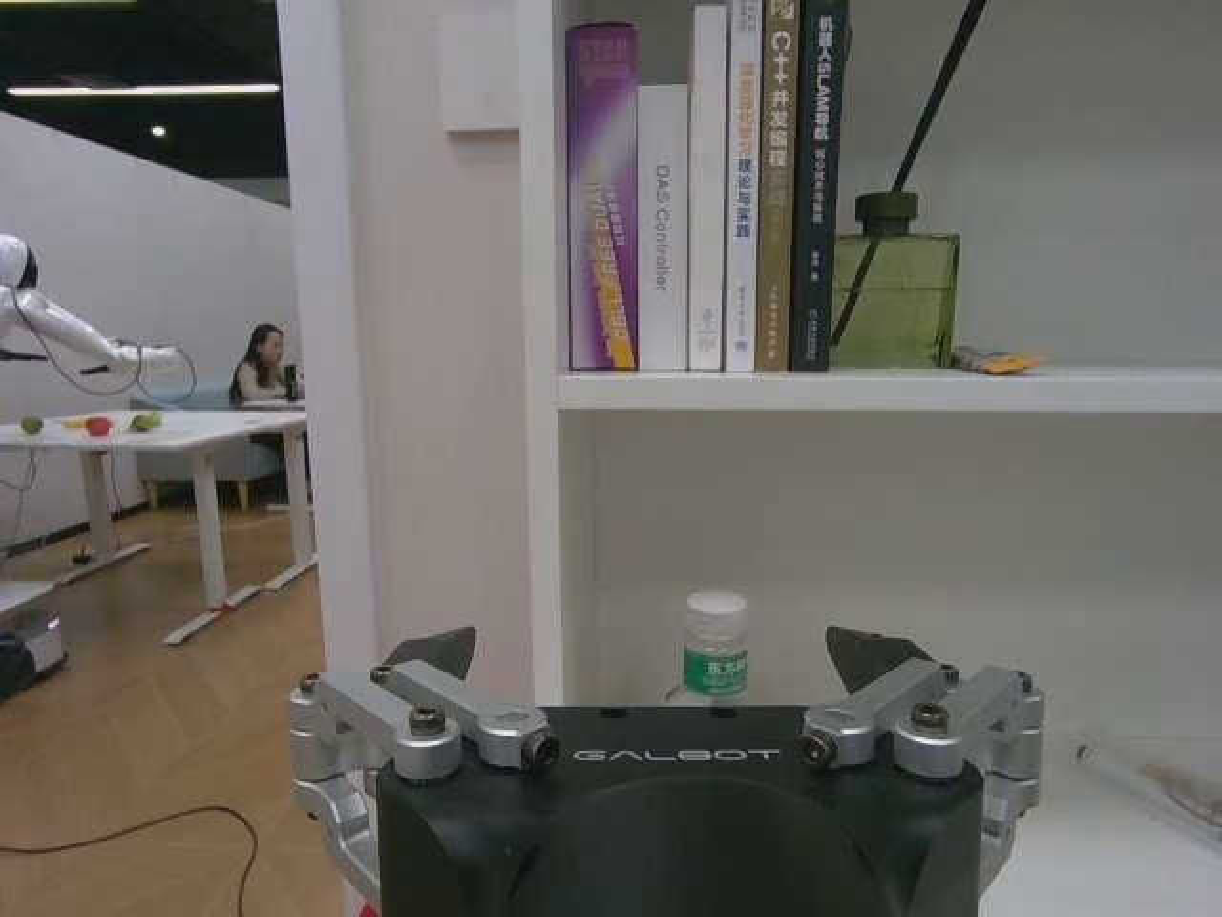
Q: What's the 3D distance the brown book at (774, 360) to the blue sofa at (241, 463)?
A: About 179.7 inches
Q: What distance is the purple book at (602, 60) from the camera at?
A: About 17.4 inches
